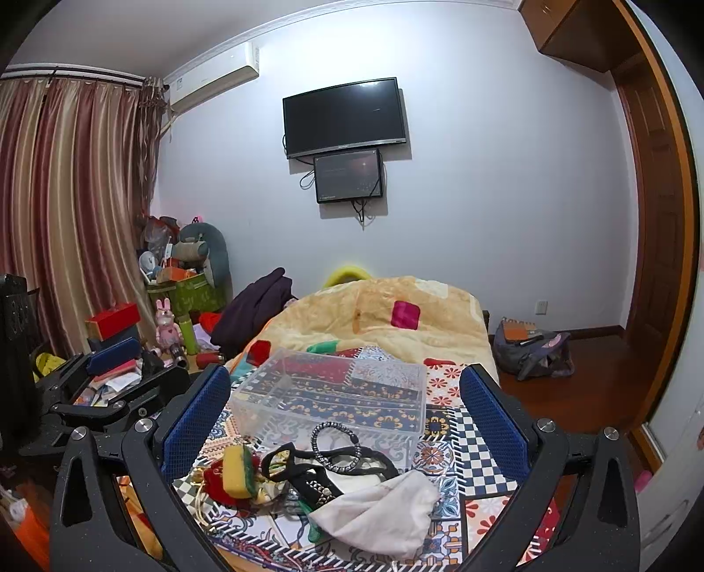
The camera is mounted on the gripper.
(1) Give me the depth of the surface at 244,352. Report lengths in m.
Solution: It's 0.808 metres away.
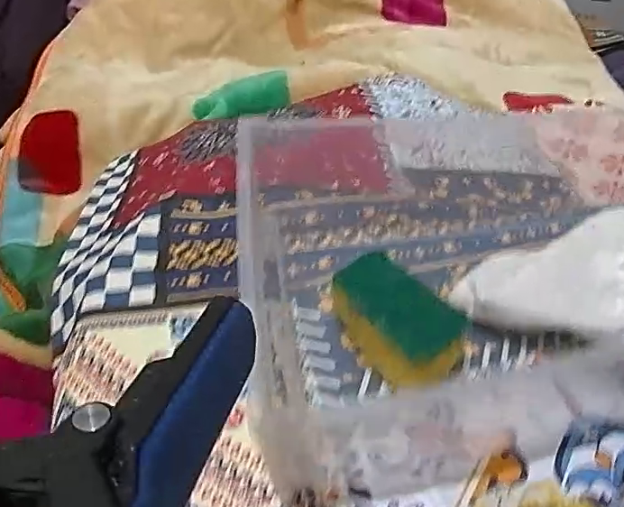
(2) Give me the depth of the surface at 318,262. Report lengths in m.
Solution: It's 0.303 metres away.
